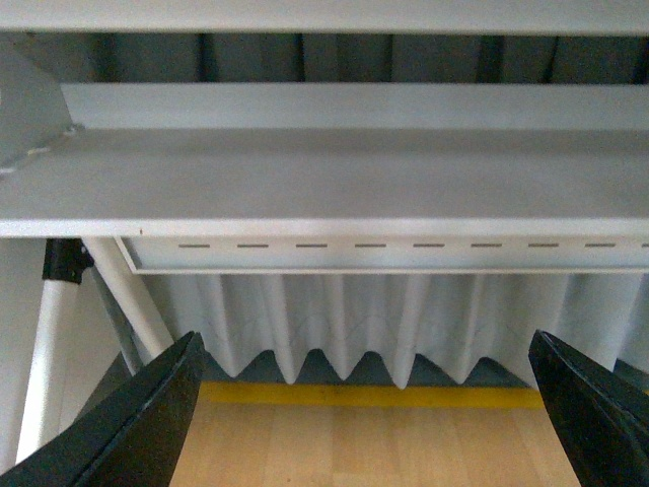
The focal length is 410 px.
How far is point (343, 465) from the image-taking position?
2.253 feet

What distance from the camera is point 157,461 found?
3.09 inches

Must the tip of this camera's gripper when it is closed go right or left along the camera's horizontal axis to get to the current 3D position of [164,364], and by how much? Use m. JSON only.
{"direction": "left", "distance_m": 0.042}

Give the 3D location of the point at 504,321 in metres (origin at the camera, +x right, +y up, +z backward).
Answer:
(0.331, -0.131, -0.739)

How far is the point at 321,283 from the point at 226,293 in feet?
0.58

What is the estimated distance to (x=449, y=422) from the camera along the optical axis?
2.390 feet

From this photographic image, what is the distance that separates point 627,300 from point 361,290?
443 millimetres

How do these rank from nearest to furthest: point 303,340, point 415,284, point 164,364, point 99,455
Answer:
point 99,455 → point 164,364 → point 415,284 → point 303,340

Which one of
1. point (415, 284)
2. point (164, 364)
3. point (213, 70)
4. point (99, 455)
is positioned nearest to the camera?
point (99, 455)

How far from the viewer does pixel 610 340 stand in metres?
0.68

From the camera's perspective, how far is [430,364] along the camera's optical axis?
0.82 m

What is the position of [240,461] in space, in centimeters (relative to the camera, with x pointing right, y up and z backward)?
(-14.4, -36.5, -69.3)

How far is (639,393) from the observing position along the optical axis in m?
0.07

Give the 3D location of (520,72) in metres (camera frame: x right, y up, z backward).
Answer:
(0.263, 0.237, -0.537)

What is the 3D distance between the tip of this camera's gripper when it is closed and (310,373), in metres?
0.74

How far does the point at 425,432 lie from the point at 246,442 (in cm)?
31.9

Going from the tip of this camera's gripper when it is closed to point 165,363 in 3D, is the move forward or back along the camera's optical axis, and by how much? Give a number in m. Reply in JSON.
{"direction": "back", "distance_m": 0.018}

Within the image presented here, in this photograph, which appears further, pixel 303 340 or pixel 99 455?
pixel 303 340

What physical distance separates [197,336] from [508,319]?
0.75m

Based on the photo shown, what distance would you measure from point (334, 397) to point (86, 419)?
2.457 feet

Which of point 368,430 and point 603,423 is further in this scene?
point 368,430

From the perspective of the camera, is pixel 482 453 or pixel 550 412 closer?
pixel 550 412

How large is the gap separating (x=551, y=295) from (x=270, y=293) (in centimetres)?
47.5

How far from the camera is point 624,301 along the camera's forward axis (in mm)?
666

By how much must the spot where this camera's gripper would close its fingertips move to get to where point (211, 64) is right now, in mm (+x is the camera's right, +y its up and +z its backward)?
(-163, 274, -448)

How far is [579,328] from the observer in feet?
2.31

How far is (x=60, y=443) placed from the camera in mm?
65
